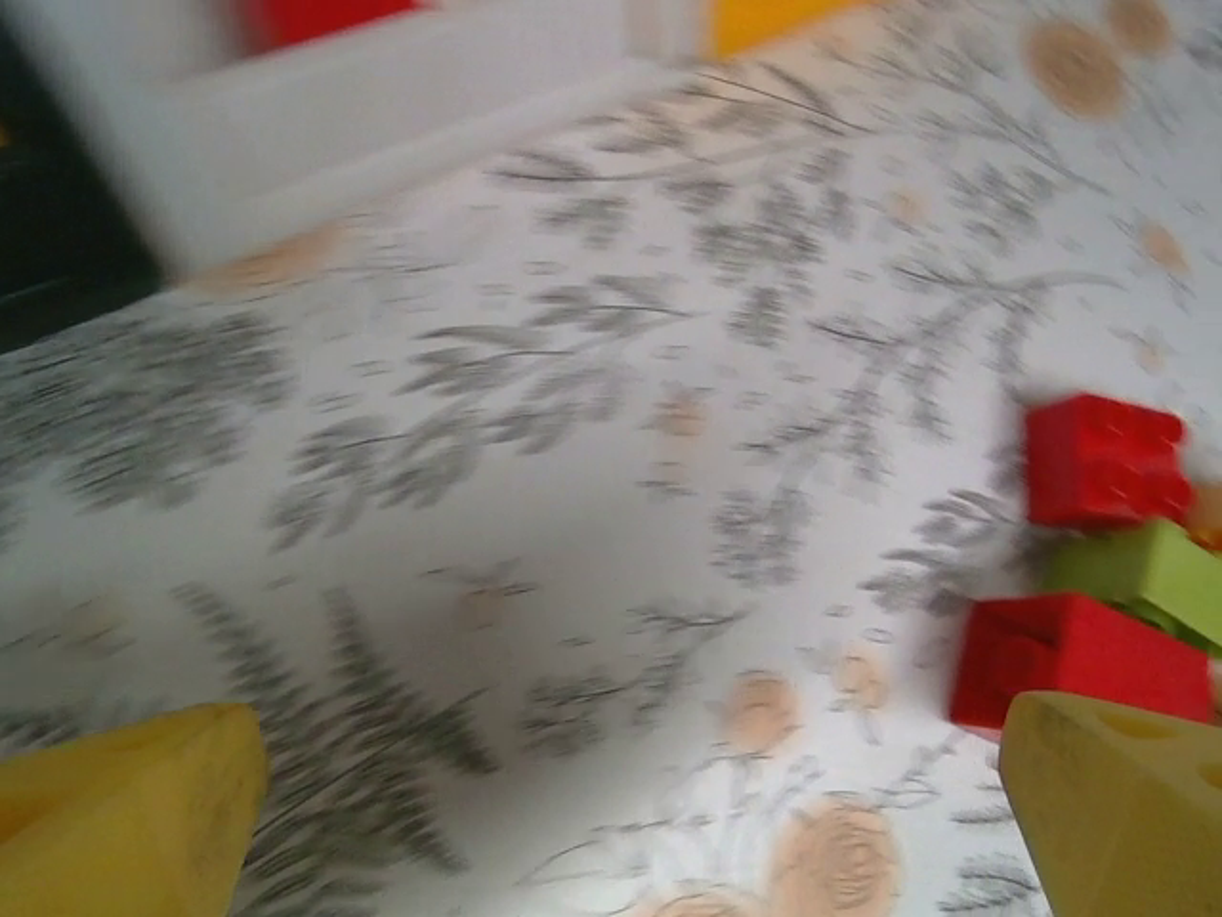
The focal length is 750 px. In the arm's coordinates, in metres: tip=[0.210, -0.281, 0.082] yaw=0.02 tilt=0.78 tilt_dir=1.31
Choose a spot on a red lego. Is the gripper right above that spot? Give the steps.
Red lego: pixel (1100, 453)
Spot straight below the gripper: (545, 711)
Gap right in the image ≈ 0.135 m
Gap up in the image ≈ 0.058 m
Image right, in the arm's axes = (cos(yaw), sin(yaw)) = (cos(0.02), sin(0.02)) = (1.000, 0.020)
Image up, in the arm's axes = (-sin(yaw), cos(yaw)) = (-0.020, 1.000)
Move = gap right × image right + gap up × image up = 0.135 × (1.000, 0.020) + 0.058 × (-0.020, 1.000) = (0.134, 0.061) m
Goal = tip + move = (0.210, -0.281) + (0.134, 0.061) = (0.344, -0.220) m
Length of the move = √(0.134² + 0.061²) = 0.147 m
Lined up (within 0.02 m)? 0.147 ≥ 0.02, so no
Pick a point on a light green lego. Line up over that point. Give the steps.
Light green lego: pixel (1148, 572)
Spot straight below the gripper: (545, 711)
Gap right in the image ≈ 0.131 m
Gap up in the image ≈ 0.027 m
Image right, in the arm's axes = (cos(yaw), sin(yaw)) = (cos(0.02), sin(0.02)) = (1.000, 0.020)
Image up, in the arm's axes = (-sin(yaw), cos(yaw)) = (-0.020, 1.000)
Move = gap right × image right + gap up × image up = 0.131 × (1.000, 0.020) + 0.027 × (-0.020, 1.000) = (0.130, 0.030) m
Goal = tip + move = (0.210, -0.281) + (0.130, 0.030) = (0.340, -0.251) m
Length of the move = √(0.130² + 0.030²) = 0.133 m
Lined up already (within 0.02 m)? 0.133 ≥ 0.02, so no
